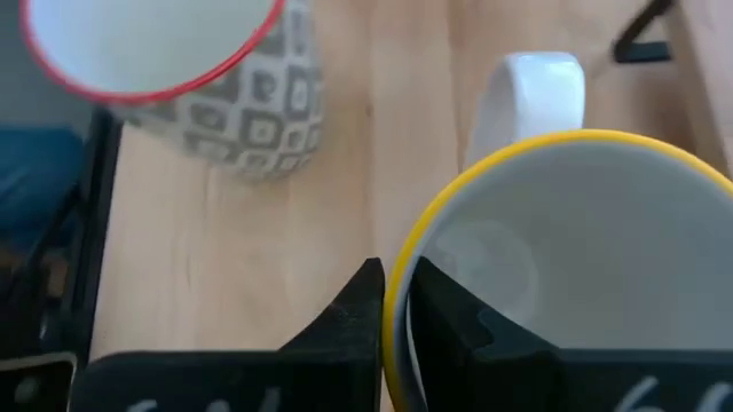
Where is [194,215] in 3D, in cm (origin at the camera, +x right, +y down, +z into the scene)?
(-9.2, 0.5, 20.3)

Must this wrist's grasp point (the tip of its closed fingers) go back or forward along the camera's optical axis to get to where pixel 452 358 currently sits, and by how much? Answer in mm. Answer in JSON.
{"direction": "back", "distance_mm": 41}

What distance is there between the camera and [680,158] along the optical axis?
0.078m

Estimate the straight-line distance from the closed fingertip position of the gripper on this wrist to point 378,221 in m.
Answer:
0.083

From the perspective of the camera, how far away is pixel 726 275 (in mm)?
82

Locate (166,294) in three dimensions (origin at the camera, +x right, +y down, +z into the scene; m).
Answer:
(-0.103, 0.046, 0.194)

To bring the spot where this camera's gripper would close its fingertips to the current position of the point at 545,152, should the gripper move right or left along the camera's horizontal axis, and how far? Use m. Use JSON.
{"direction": "right", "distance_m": 0.030}

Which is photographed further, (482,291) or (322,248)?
(322,248)

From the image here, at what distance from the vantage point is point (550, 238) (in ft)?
0.388

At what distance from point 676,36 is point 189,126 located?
0.205 m

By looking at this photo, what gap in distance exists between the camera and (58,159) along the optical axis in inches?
8.54

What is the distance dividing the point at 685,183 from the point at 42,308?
25.0 centimetres

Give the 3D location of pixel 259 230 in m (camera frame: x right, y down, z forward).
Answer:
(-0.055, 0.013, 0.197)

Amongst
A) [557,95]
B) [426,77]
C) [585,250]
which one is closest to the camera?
[557,95]

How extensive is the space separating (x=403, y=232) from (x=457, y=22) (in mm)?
128

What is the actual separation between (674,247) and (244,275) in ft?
0.570

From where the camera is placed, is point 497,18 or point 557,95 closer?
point 557,95

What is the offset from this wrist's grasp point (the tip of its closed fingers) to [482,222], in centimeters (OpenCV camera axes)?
(2.9, -1.3, 1.4)

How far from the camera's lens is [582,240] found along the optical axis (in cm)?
11.0

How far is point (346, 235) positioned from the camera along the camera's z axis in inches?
7.55

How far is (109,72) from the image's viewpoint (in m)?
0.112

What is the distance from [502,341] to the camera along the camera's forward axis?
6.0cm

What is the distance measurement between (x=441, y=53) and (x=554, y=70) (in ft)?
0.432

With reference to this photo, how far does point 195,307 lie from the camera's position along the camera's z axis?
19.1 cm

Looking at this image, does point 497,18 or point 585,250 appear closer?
point 585,250

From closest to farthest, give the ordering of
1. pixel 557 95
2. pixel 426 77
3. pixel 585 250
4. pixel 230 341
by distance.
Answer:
pixel 557 95 → pixel 585 250 → pixel 230 341 → pixel 426 77

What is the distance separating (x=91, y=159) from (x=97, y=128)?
0.021 meters
